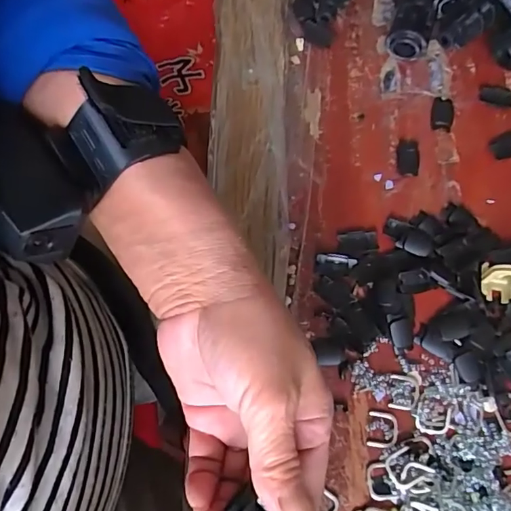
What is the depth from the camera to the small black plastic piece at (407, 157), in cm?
30.0
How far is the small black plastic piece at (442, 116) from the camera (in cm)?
30.8
